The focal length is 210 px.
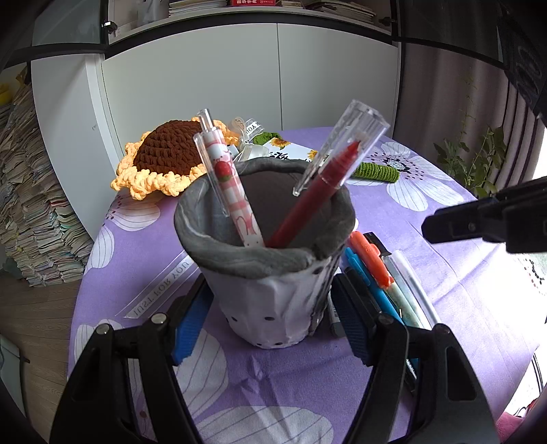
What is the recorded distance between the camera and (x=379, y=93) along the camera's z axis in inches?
25.28

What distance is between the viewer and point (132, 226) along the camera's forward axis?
0.731 ft

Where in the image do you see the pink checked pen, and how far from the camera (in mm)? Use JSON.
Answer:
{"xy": [230, 187], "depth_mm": 90}

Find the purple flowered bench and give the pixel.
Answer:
[479,290]

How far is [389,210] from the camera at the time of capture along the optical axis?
0.224 meters

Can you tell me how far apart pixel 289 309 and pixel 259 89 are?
63.2cm

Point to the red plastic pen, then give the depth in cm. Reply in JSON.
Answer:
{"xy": [309, 208], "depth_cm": 8.1}

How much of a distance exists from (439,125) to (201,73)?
862 millimetres

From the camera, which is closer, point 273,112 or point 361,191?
point 361,191

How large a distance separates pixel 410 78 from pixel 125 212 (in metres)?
1.065

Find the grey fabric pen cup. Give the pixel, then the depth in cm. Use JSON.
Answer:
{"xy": [270, 290], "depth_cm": 6.5}

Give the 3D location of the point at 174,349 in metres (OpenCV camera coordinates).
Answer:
(-0.038, 0.048, 0.062)

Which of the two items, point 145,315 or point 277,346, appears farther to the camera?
point 145,315

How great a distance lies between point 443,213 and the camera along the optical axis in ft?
0.302

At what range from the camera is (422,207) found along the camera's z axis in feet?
0.741

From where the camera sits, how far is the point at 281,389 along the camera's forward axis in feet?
0.326

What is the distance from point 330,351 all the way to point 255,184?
0.380ft

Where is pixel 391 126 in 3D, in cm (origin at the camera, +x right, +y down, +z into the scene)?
(52.7, -43.7, 76.9)

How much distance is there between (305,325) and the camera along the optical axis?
0.334 feet

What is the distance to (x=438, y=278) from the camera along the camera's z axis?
5.80 inches

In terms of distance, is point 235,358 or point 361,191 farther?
point 361,191
